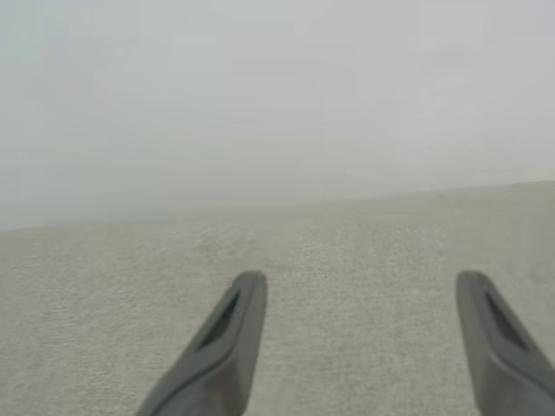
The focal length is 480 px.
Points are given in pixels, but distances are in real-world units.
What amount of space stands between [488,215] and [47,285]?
340 mm

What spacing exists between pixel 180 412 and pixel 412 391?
7.37 inches

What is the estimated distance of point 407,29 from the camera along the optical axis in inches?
20.37

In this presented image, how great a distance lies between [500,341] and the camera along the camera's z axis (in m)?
0.081

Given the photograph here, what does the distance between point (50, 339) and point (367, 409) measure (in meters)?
0.211

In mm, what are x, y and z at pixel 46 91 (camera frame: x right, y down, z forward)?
(-267, -134, 619)

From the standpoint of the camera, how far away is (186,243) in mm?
401

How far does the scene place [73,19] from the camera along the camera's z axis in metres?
0.572

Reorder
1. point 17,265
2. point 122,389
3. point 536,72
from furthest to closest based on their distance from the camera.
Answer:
point 536,72 > point 17,265 > point 122,389

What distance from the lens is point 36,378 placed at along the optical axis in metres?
0.291

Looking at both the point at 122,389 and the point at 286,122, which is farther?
the point at 286,122

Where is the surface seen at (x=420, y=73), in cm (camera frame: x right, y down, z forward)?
(16.1, -15.2, 53.6)

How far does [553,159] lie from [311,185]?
0.304 meters

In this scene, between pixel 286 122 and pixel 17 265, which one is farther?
pixel 286 122

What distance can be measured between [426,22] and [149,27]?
0.980ft

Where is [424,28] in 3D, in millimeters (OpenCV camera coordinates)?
(158, -193, 514)

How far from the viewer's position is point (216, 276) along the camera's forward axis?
34.7 cm

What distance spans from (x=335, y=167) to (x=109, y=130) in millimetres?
279

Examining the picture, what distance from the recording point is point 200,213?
1.526ft

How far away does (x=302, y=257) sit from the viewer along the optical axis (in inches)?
13.67

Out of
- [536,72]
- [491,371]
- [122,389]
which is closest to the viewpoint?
[491,371]

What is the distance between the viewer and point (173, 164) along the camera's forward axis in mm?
639

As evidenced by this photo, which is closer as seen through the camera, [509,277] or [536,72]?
[509,277]
